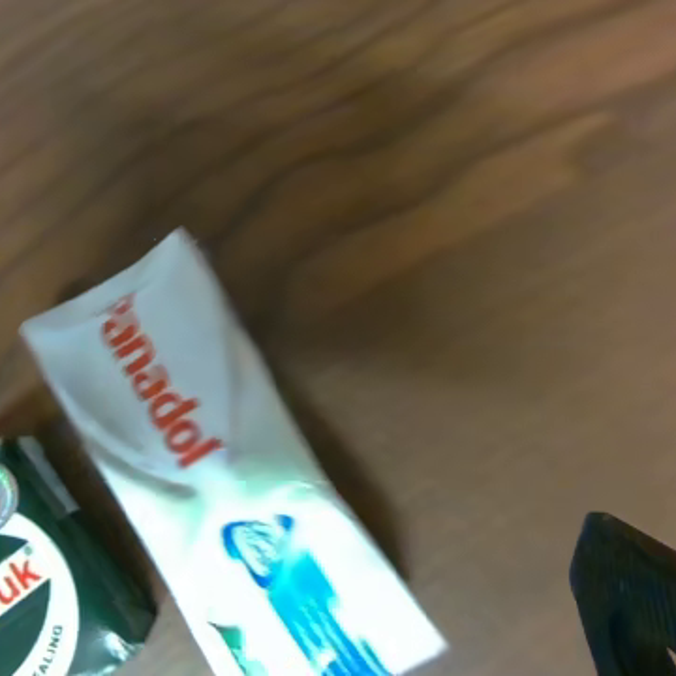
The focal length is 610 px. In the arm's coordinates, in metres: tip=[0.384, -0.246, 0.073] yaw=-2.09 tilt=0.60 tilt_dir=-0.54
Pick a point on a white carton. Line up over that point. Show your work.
White carton: pixel (190, 489)
Where the gripper would land: (267, 521)
Gap right in the picture ≈ -0.018 m
Gap up in the picture ≈ 0.007 m
Picture right, in the arm's axes = (cos(yaw), sin(yaw)) = (cos(-2.09), sin(-2.09)) = (-0.496, -0.868)
Picture up, in the arm's axes = (-sin(yaw), cos(yaw)) = (0.868, -0.496)
Move = gap right × picture right + gap up × picture up = -0.018 × (-0.496, -0.868) + 0.007 × (0.868, -0.496) = (0.015, 0.012) m
New position = tip + move = (0.384, -0.246) + (0.015, 0.012) = (0.399, -0.234) m
Length of the move = √(0.015² + 0.012²) = 0.019 m
Lined up to begin with (within 0.02 m)? 0.019 < 0.02, so yes
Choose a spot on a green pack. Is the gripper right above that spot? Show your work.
Green pack: pixel (32, 583)
Where the gripper would land: (267, 521)
Gap right in the picture ≈ -0.056 m
Gap up in the picture ≈ -0.016 m
Picture right, in the arm's axes = (cos(yaw), sin(yaw)) = (cos(-2.09), sin(-2.09)) = (-0.496, -0.868)
Picture up, in the arm's axes = (-sin(yaw), cos(yaw)) = (0.868, -0.496)
Move = gap right × picture right + gap up × picture up = -0.056 × (-0.496, -0.868) + (-0.016) × (0.868, -0.496) = (0.014, 0.057) m
New position = tip + move = (0.384, -0.246) + (0.014, 0.057) = (0.398, -0.189) m
Length of the move = √(0.014² + 0.057²) = 0.059 m
Lined up (within 0.02 m)? 0.059 ≥ 0.02, so no
